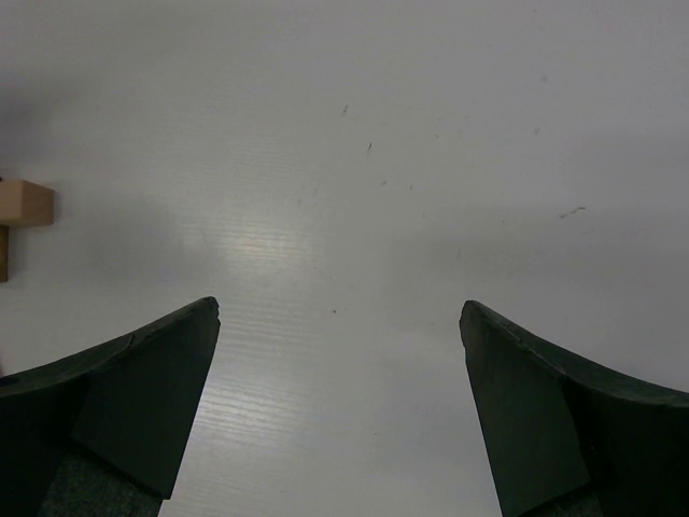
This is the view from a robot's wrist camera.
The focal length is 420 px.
- Distance the end effector must still advance to draw even with the tan block at (x=25, y=199)?
- About 0.150m, forward only.
- How far left or right should I steer the arm to line up with the tan block at (x=25, y=199)?
- That's 0.242m to the left.
